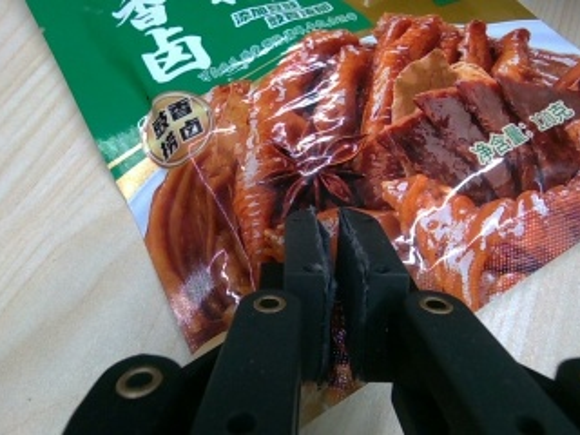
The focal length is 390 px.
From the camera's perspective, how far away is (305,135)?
0.114 meters

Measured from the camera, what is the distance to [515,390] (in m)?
0.049

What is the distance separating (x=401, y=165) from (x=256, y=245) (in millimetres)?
51

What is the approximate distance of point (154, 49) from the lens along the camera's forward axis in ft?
0.443

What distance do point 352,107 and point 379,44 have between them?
3.2 centimetres

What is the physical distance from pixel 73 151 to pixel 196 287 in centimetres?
6.6

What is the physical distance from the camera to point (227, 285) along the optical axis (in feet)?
0.337

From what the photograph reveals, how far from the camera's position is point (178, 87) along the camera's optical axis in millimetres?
129

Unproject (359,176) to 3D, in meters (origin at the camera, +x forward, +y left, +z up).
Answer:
(0.100, -0.018, 0.010)

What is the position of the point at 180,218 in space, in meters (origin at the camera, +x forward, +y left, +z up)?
(0.117, 0.032, 0.000)

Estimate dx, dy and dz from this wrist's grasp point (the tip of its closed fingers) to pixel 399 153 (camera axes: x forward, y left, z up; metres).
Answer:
(0.004, -0.022, 0.027)

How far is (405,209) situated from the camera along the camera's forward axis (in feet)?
0.364

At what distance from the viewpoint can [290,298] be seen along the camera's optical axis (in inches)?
2.73

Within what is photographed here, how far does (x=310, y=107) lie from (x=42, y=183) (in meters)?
0.090

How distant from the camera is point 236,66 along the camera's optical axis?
0.134 meters

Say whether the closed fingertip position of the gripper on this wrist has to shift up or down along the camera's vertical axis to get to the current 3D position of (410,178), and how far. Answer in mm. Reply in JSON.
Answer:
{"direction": "up", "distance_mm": 19}

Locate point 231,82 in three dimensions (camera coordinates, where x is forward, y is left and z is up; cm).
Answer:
(13.1, 2.0, 4.5)

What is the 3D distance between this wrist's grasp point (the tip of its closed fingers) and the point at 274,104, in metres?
0.048

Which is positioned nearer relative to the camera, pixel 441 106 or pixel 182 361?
pixel 182 361

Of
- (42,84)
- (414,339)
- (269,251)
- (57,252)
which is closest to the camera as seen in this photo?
(414,339)

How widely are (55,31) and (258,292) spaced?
0.139 m

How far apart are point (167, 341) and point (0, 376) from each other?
44 millimetres

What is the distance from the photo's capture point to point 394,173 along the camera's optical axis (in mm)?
114

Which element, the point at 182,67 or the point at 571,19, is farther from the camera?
the point at 571,19

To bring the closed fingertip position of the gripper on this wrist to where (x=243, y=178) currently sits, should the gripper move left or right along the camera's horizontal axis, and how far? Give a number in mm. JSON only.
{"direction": "left", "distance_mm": 23}

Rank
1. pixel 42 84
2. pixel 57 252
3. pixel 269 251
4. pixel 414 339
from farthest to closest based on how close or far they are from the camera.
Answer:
pixel 42 84 > pixel 57 252 > pixel 269 251 > pixel 414 339

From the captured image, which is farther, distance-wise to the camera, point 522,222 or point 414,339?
point 522,222
